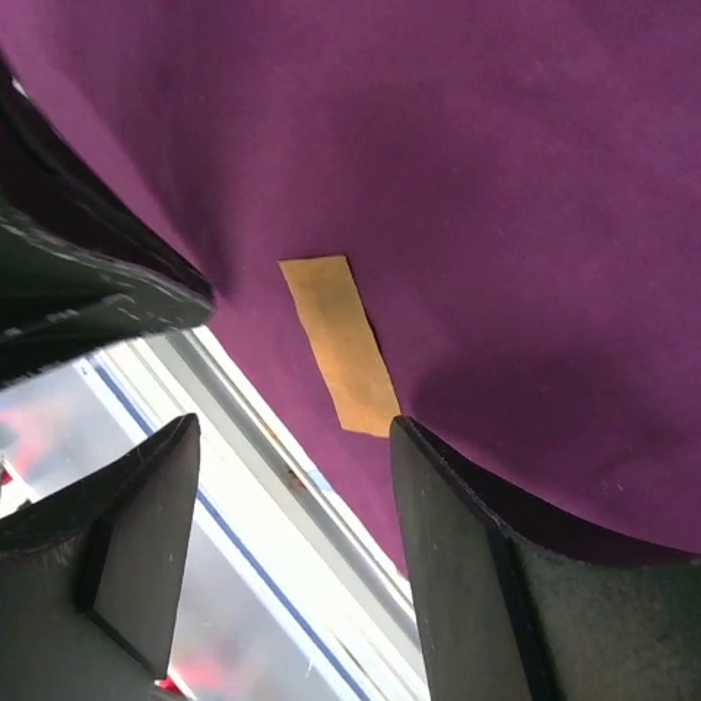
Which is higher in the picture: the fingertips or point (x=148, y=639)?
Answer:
The fingertips.
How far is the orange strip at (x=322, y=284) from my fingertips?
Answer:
38 millimeters.
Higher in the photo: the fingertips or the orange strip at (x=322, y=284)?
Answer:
The orange strip at (x=322, y=284).
